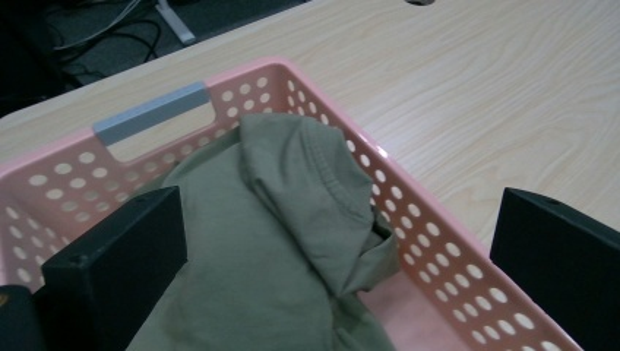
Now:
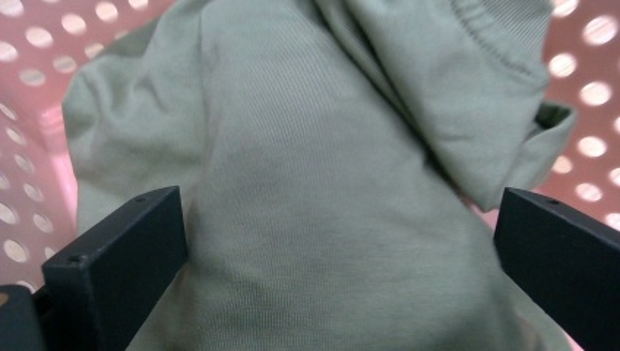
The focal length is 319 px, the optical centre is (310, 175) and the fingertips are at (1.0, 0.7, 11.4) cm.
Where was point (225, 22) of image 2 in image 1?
[199, 190]
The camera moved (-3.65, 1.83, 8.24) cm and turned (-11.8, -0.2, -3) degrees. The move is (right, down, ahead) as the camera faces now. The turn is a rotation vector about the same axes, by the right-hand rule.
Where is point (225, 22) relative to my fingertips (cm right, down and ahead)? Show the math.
Match in image 1: (199, 190)
Lens distortion: small
With the camera's turn undone = (199, 190) rotated by (11.8, 0.2, 3) degrees = (200, 118)
Parallax in y = 118 - 22 = 96 px
Pixels from centre = 118 - 175 = -57 px
Depth = (focal length * move down - pixels from centre * move ahead) / parallax = (319 * 1.83 - (-57) * 8.24) / 96 = (583.77 - (-469.68)) / 96 = 1053.45 / 96 = 11.0 cm
Right of the camera = (x - centre x) * depth / focal length = (225 - 310) * 11.0 / 319 = -2.9 cm
Down from the camera = (y - centre y) * depth / focal length = (22 - 175) * 11.0 / 319 = -5.3 cm
From the fingertips = (right, down, depth) - fingertips = (-2.9, -5.3, 11.0) - (1.0, 0.7, 11.4) = (-3.9, -6.0, -0.4) cm
Between the fingers? no
